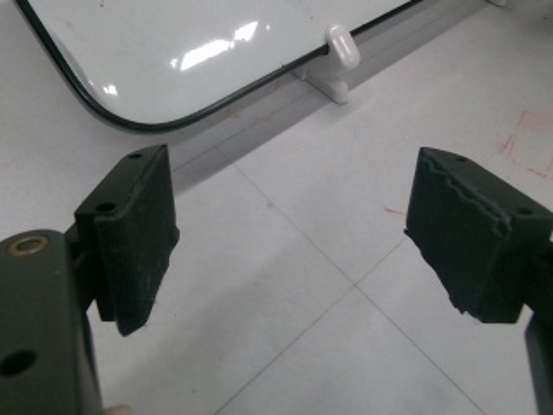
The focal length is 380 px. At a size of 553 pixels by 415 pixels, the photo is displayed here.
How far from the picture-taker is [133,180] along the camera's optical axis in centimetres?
8.4

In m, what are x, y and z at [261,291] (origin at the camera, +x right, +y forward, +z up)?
(-0.006, 0.147, -0.033)

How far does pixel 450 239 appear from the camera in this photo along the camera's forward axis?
0.092m

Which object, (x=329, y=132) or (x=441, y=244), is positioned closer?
(x=441, y=244)

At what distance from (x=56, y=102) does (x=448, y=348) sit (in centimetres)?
21.6

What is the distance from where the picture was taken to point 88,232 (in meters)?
0.074

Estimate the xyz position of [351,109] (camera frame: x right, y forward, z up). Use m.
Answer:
(0.041, 0.206, 0.054)

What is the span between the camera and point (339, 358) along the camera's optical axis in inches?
5.29

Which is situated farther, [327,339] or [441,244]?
[327,339]

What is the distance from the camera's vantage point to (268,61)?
170 millimetres

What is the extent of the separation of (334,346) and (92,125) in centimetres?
15.5

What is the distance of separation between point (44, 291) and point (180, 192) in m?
0.110

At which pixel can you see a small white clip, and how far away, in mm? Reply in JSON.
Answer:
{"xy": [339, 45], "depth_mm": 182}

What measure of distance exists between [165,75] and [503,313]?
0.137 metres

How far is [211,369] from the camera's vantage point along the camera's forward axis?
0.425 feet

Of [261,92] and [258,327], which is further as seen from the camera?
[261,92]

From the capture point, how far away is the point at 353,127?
0.654ft

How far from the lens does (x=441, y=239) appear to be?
0.096m
